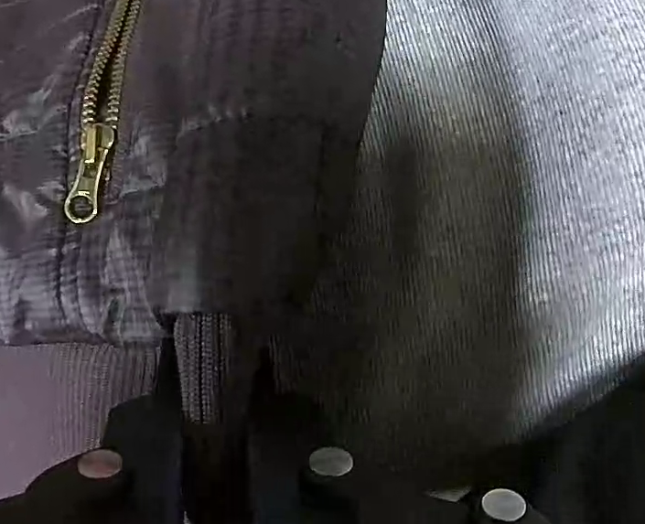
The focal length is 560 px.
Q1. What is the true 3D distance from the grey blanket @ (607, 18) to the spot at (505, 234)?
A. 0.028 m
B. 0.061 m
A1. B

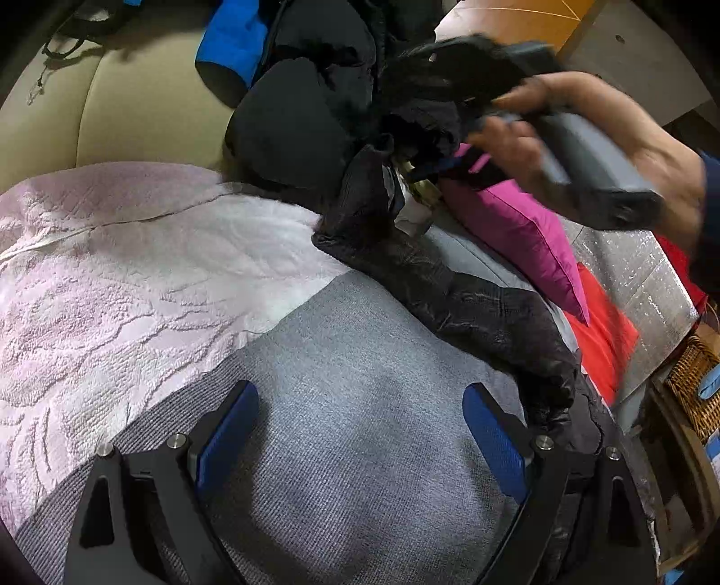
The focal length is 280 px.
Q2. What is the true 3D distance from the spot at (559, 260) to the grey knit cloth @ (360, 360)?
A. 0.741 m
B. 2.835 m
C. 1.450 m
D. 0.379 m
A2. D

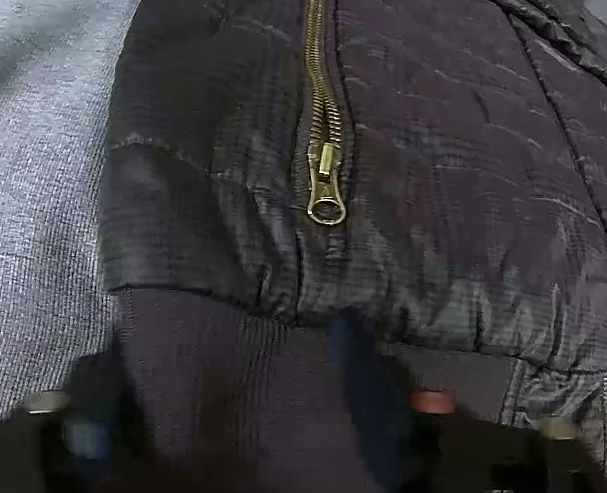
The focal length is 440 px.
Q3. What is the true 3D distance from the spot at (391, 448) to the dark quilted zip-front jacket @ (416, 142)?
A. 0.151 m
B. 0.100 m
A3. B

